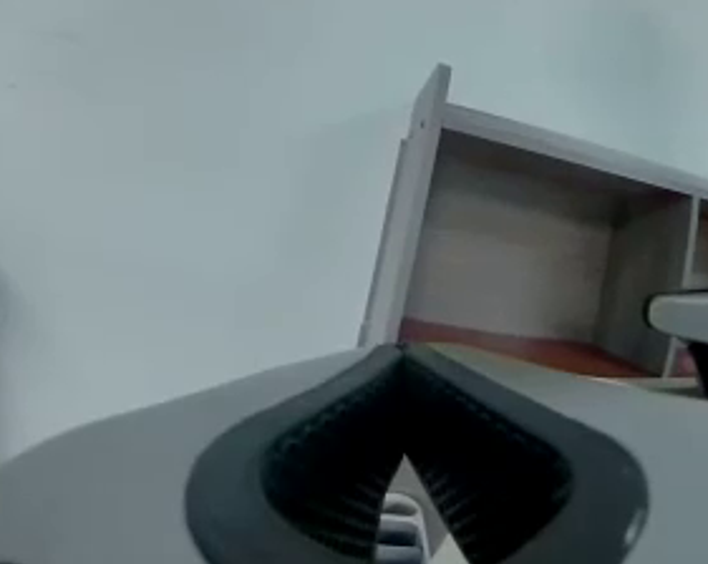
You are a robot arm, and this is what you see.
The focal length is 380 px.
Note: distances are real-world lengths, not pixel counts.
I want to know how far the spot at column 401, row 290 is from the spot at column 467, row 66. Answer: 309 mm.
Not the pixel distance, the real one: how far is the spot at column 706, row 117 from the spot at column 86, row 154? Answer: 935 mm.
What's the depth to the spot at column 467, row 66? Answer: 416 mm.
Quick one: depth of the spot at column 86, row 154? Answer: 431 mm.
